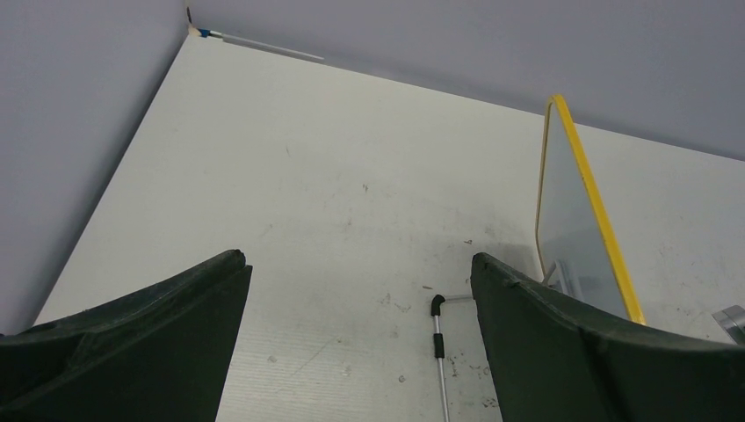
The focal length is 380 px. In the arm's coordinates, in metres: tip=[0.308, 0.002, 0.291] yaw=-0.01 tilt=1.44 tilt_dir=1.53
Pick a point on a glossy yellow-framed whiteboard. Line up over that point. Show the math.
Glossy yellow-framed whiteboard: at (575, 237)
Spot straight below the gripper: (306, 375)
Offset right in the image ≈ 0.178 m
Offset up in the image ≈ 0.073 m
Image right, in the arm's axes = (cos(yaw), sin(yaw)) = (cos(-0.01), sin(-0.01)) = (1.000, -0.010)
Image up, in the arm's axes = (-sin(yaw), cos(yaw)) = (0.010, 1.000)
Move = offset right × image right + offset up × image up = 0.178 × (1.000, -0.010) + 0.073 × (0.010, 1.000) = (0.179, 0.071) m
Target = tip + move = (0.308, 0.002) + (0.179, 0.071) = (0.487, 0.073) m
Distance to move = √(0.179² + 0.071²) = 0.193 m
Lined up to begin with (within 0.02 m)? 0.193 ≥ 0.02, so no
